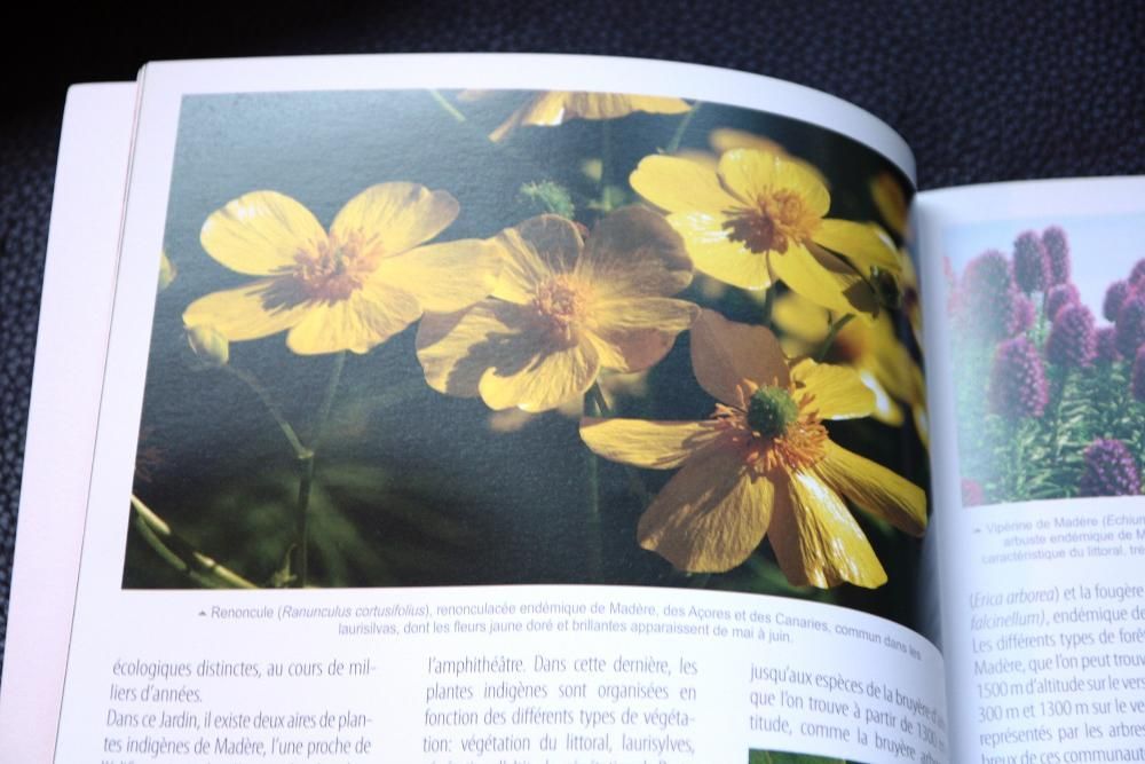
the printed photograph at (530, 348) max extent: 13.5 centimeters
